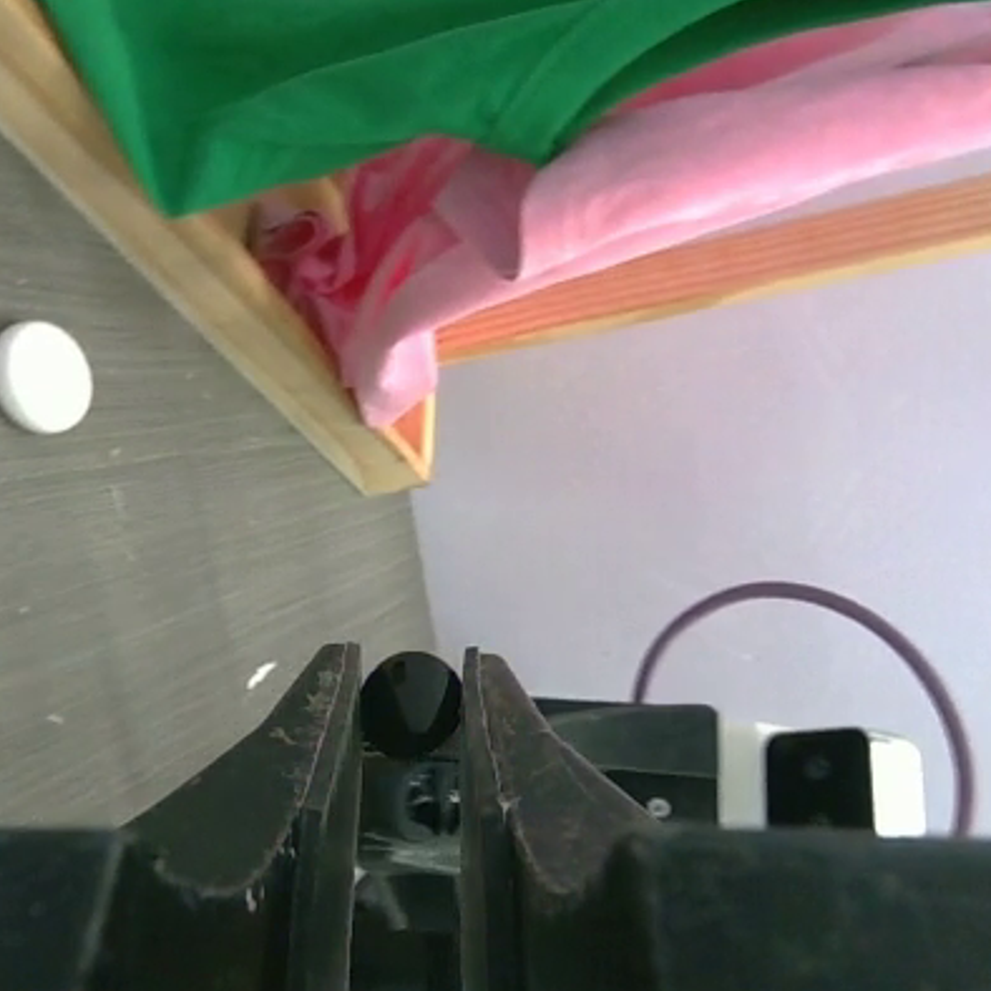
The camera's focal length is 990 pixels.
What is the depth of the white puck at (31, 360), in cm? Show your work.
Actual span: about 4.8 cm
Endpoints: (13, 324), (65, 427)
Span in pixels = sqrt((65 - 13)^2 + (427 - 324)^2) = 115 px
Depth = focal length * actual span / span in pixels = 990 * 4.8 / 115 = 41.3 cm
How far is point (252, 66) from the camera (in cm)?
43.7
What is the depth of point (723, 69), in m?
0.40
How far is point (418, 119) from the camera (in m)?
0.40
